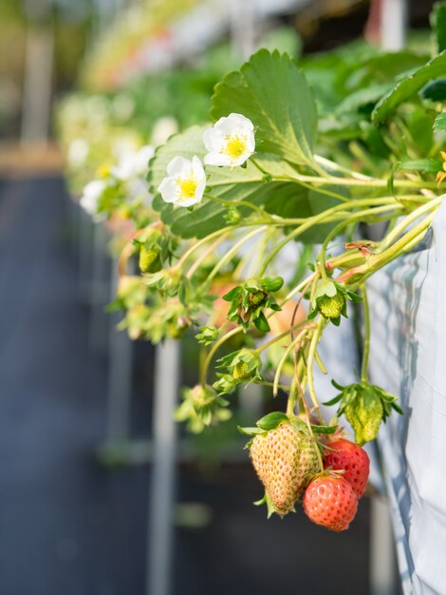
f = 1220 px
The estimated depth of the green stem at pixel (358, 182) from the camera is 62 cm.
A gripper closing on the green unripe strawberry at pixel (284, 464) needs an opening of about 3 cm.
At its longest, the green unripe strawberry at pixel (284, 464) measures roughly 4 cm.
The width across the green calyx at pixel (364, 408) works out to 3 cm.
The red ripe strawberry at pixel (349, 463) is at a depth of 57 cm.
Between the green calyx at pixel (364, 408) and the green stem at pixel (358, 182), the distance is 13 cm.
